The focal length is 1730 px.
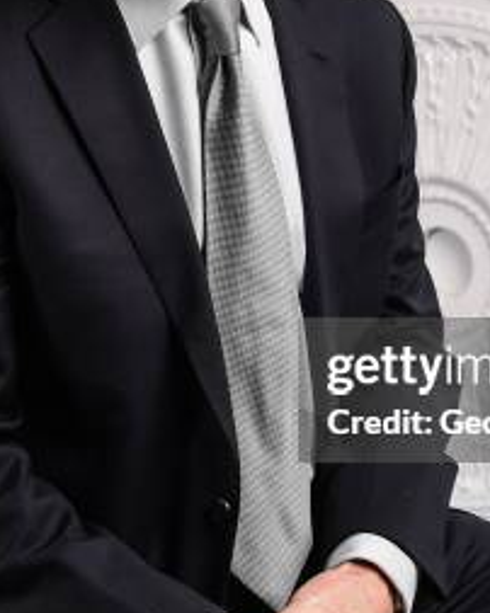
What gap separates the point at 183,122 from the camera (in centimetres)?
159

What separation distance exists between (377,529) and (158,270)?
0.32 metres

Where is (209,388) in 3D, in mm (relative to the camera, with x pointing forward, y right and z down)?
(1531, -31, 72)

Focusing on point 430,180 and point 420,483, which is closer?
point 420,483

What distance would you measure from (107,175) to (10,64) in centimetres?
13

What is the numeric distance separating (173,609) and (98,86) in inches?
18.1

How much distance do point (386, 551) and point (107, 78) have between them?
497 mm

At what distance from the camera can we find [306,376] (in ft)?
5.28

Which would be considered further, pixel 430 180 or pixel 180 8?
pixel 430 180

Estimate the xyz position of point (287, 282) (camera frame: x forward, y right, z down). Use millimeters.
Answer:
(1597, 39, -22)

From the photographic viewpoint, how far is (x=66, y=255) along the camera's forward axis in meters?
1.50

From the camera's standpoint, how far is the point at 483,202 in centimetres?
235

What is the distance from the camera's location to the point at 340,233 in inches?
66.3

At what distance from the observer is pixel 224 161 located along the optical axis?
1.58 m

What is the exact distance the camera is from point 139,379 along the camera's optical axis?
60.5 inches

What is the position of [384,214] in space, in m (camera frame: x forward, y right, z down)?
(1.75, 0.14, -0.09)

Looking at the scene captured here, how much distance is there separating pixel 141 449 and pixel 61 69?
1.13 feet

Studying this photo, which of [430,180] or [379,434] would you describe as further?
[430,180]

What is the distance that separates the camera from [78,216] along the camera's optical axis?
151cm

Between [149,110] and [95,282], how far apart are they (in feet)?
0.54

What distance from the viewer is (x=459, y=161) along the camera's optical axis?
2.36 meters
